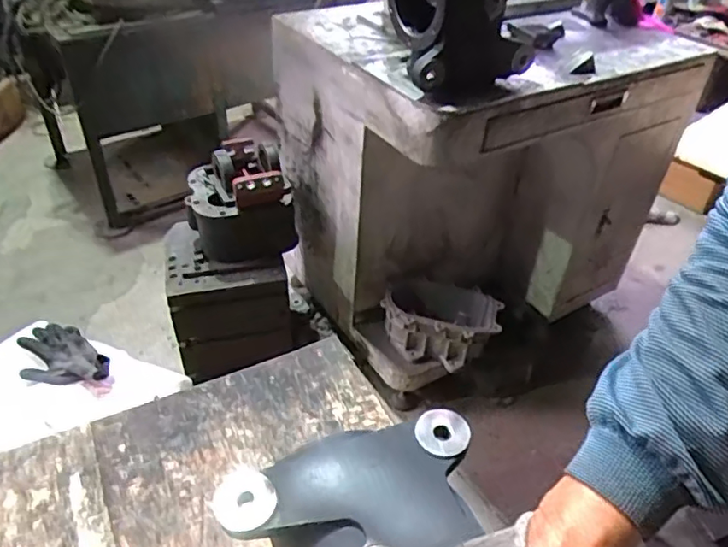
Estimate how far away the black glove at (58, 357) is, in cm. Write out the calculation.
Opposite edges: (19, 372), (109, 372)
Physical size ≈ 16.5 cm
Apparent size = 109 - 19 = 90 px
Focal length ≈ 580 px
Distance from the camera = focal length × physical size / apparent size = 580 × 16.5 / 90 = 106.3 cm
